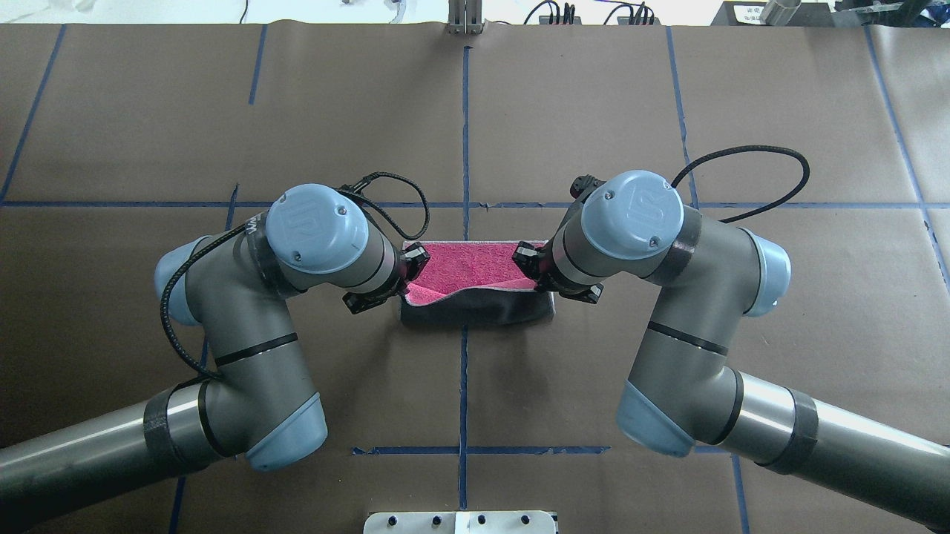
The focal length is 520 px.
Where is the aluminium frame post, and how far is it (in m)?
(464, 16), 0.992 m
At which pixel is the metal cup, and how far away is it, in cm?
(775, 12), 107.9 cm
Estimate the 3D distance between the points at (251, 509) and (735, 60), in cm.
114.6
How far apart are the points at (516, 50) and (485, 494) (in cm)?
80.3
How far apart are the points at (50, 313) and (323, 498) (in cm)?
53.2
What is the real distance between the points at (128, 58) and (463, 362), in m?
0.871
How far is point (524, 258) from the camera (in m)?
0.672
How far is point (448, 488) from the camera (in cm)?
73.7
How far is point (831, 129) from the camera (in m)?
0.955
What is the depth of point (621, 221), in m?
0.431
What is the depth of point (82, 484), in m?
0.440
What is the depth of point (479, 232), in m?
0.880
